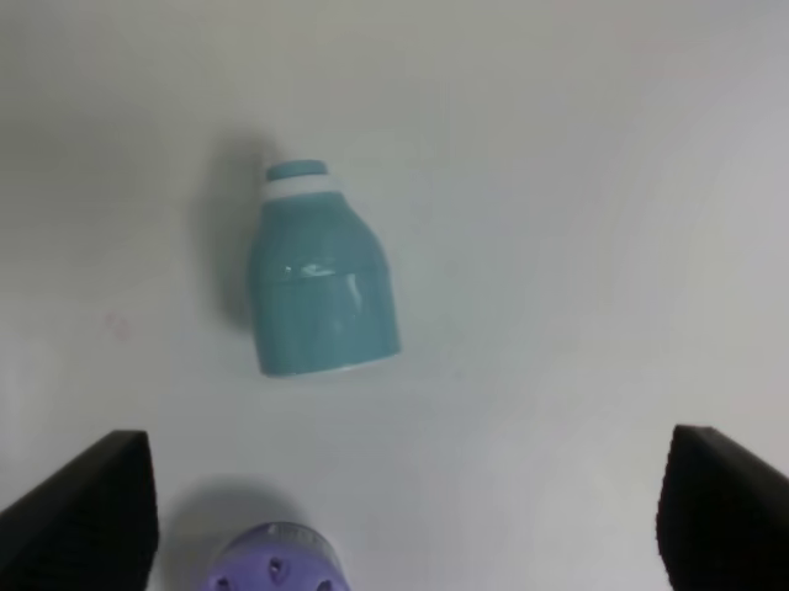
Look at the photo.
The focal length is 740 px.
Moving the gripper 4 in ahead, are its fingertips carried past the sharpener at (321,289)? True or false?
false
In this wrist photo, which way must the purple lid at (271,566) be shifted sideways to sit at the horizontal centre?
right
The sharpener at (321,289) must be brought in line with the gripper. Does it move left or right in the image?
right
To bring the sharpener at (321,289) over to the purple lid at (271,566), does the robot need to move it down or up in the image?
down
